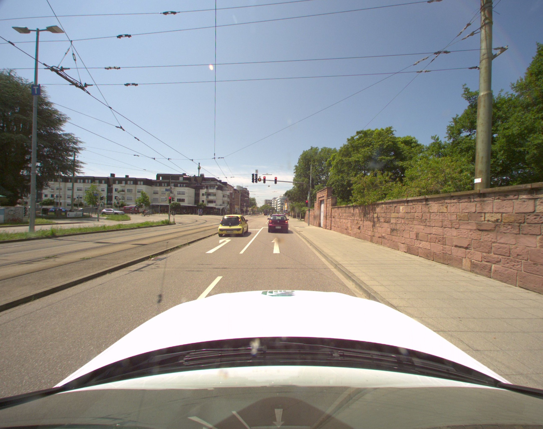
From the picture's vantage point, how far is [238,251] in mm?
8374

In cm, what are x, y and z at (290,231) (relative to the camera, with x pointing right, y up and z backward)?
(131, -153, -1701)

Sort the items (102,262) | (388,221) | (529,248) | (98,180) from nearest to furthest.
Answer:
(529,248) < (102,262) < (388,221) < (98,180)

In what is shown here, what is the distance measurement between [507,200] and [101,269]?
31.1 ft

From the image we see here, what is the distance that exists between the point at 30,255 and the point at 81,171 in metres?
33.8

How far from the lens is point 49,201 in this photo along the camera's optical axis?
229 ft

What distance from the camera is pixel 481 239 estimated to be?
4.59 metres

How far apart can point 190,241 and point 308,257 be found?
254 inches

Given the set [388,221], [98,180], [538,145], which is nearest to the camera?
[388,221]

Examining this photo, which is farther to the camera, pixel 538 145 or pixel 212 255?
pixel 538 145

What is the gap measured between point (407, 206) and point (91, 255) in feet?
36.2

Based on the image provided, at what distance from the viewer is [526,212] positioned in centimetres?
380

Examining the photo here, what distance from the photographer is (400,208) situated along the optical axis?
25.1ft

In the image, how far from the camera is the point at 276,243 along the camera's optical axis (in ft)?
34.0

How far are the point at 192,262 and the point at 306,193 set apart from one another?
3234 cm

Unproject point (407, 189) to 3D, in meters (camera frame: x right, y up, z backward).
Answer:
(6.19, 1.09, -9.50)

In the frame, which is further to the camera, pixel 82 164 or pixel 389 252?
pixel 82 164

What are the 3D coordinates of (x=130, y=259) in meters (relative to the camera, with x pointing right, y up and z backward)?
(-4.53, -1.42, -6.37)

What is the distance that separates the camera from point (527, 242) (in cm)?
378

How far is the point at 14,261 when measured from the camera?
578 centimetres

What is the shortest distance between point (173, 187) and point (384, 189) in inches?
3097

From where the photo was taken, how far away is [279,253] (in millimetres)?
7761

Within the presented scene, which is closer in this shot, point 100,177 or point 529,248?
point 529,248
